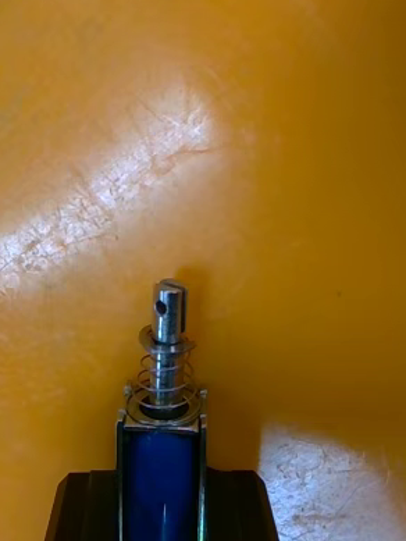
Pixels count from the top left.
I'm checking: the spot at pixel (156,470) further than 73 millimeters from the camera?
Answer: Yep
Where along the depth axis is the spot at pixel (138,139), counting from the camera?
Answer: 93 millimeters
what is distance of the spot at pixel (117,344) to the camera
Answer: 104 millimeters
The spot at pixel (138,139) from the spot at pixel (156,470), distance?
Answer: 57 millimeters
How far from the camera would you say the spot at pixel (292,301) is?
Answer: 99 millimeters
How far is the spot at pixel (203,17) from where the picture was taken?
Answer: 87 millimeters
